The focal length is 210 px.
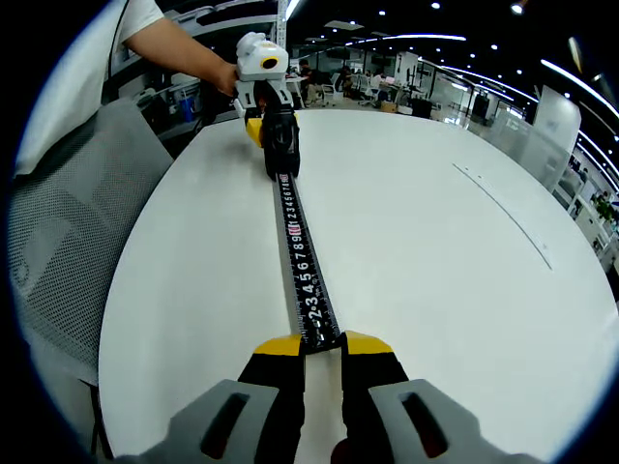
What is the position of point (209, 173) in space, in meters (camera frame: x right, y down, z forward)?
(-0.175, -0.103, 0.287)

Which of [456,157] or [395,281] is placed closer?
[395,281]

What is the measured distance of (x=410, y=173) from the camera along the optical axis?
0.299 metres

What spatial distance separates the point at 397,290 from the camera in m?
0.156

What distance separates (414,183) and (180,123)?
1268mm

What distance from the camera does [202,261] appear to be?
17.1cm

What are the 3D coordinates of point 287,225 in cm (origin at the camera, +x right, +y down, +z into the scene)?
(-2.8, -1.0, 18.7)

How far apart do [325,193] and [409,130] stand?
0.444 meters

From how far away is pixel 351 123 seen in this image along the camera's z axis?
0.489 m

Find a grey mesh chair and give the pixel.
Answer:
(68, 222)

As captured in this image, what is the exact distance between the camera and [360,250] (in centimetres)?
18.6

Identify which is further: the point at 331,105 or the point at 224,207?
the point at 331,105

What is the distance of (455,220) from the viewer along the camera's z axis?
0.222 m

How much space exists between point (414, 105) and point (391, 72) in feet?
4.924

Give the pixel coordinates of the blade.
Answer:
(307,280)

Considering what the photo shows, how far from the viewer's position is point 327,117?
525 millimetres

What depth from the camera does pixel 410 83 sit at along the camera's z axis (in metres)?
3.778

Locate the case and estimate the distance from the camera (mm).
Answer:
(281, 142), 226 mm

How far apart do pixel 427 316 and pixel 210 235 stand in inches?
8.58

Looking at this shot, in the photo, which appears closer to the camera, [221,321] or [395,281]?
[221,321]
